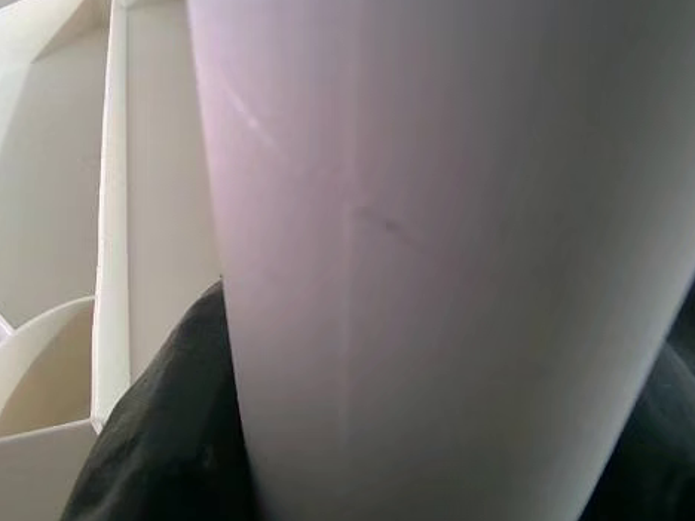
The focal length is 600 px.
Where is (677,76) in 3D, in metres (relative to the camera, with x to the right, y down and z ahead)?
(0.025, -0.014, 0.044)

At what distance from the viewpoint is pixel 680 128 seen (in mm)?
47

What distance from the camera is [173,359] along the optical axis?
0.212 feet

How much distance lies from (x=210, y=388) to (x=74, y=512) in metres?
0.02

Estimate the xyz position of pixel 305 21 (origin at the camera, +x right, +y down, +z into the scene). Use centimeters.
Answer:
(-0.3, -1.9, 4.6)

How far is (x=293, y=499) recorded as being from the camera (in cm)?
6.1

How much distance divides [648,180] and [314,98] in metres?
0.03

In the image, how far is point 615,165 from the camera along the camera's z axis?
4.7cm

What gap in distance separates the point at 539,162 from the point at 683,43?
0.043 ft

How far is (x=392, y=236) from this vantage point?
51 mm

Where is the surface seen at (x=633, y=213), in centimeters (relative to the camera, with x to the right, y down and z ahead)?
(2.4, -0.4, 5.0)

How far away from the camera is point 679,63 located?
0.04m

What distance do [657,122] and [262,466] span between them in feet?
0.15

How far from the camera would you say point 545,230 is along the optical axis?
0.05 metres

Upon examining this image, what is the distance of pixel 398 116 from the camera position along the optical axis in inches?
1.82

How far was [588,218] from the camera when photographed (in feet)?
0.16
